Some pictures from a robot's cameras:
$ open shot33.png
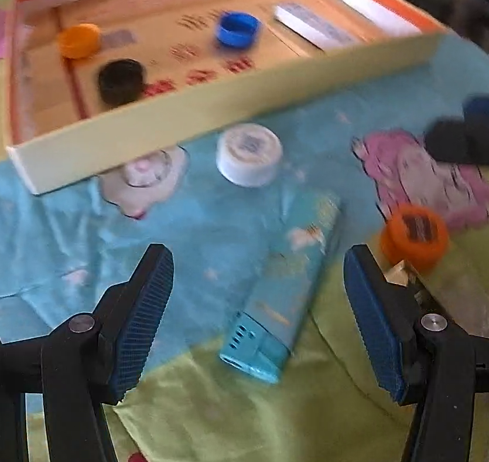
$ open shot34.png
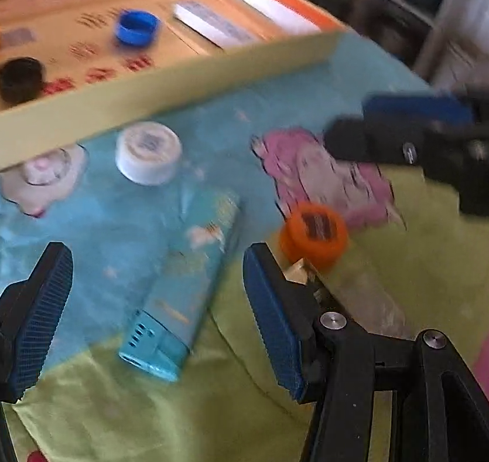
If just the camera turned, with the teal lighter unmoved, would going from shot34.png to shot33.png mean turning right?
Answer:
no
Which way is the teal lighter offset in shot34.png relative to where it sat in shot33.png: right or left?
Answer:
left
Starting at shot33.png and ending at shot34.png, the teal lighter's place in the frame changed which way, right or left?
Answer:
left
